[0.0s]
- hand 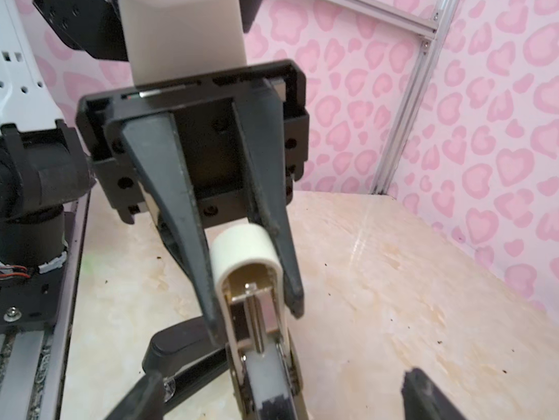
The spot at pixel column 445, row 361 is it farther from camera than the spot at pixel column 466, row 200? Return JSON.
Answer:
{"answer": false}
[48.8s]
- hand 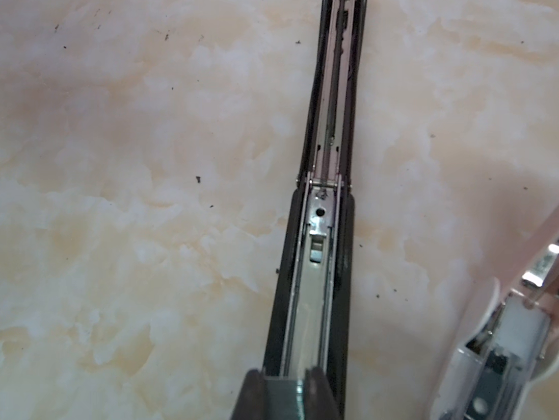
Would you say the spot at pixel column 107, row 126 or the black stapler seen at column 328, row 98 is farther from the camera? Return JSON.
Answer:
{"answer": "spot at pixel column 107, row 126"}
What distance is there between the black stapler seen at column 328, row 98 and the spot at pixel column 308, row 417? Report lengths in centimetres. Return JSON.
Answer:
{"answer_cm": 13.7}
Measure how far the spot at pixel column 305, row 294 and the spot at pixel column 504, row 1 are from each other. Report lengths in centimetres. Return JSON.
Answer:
{"answer_cm": 23.2}
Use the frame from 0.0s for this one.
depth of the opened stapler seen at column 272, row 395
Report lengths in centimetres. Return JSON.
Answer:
{"answer_cm": 13.8}
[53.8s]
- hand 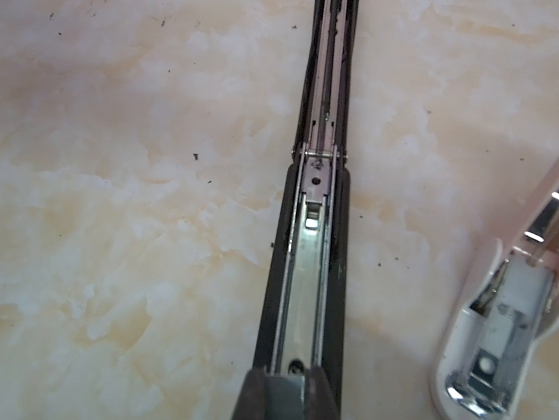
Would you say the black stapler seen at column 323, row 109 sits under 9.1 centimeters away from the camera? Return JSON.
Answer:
{"answer": false}
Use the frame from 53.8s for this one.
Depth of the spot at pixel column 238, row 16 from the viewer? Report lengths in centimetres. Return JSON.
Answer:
{"answer_cm": 24.1}
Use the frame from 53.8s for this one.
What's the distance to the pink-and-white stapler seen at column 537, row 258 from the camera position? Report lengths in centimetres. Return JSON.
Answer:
{"answer_cm": 12.6}
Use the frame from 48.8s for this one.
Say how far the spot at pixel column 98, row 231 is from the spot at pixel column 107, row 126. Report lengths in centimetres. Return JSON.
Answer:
{"answer_cm": 6.8}
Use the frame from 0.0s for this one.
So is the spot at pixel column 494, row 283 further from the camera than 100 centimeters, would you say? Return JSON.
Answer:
{"answer": false}
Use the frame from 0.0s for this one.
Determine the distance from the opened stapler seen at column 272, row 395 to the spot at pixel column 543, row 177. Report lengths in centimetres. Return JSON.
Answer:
{"answer_cm": 70.9}
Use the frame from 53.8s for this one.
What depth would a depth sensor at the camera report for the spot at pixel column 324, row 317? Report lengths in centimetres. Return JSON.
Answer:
{"answer_cm": 13.1}
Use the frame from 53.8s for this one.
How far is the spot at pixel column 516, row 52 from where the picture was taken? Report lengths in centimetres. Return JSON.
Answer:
{"answer_cm": 20.2}
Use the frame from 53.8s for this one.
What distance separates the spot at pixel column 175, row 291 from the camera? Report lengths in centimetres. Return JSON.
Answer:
{"answer_cm": 16.0}
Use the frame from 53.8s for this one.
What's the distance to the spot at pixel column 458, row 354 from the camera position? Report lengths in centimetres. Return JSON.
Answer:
{"answer_cm": 13.0}
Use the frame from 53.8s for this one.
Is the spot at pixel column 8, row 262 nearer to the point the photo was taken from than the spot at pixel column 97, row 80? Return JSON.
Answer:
{"answer": true}
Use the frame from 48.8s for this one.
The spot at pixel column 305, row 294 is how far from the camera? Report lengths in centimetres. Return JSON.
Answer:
{"answer_cm": 13.7}
